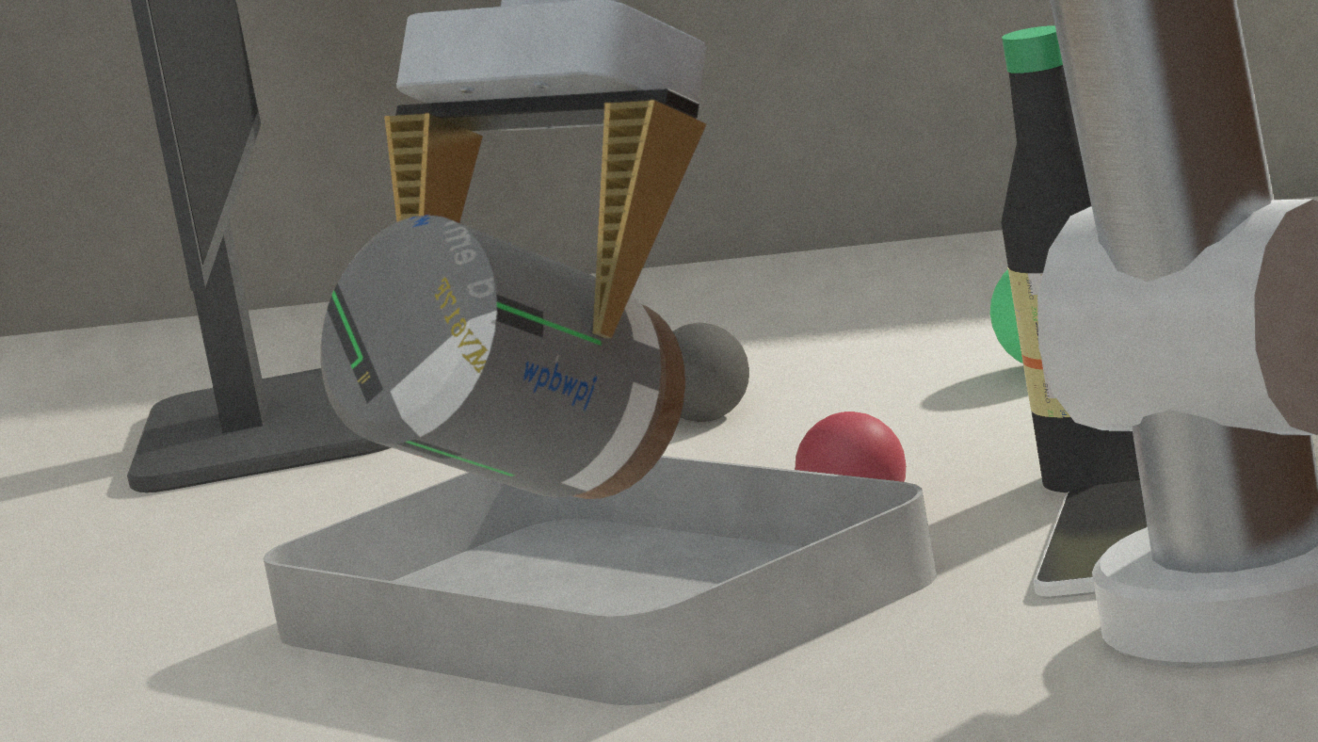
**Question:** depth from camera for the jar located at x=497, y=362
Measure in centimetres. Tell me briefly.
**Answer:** Estimated at 133 centimeters.

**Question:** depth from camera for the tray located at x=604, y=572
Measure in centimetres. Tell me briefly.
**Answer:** Estimated at 202 centimeters.

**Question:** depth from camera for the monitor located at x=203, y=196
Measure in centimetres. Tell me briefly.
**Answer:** Estimated at 225 centimeters.

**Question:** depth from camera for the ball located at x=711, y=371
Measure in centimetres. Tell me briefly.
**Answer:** Estimated at 227 centimeters.

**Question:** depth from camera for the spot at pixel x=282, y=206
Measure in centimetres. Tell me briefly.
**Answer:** Estimated at 282 centimeters.

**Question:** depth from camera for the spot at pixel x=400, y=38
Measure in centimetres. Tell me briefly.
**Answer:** Estimated at 276 centimeters.

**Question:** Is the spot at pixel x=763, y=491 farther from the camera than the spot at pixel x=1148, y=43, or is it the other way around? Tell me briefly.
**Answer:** It would be the spot at pixel x=763, y=491.

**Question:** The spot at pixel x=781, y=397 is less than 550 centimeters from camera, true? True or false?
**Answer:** True.

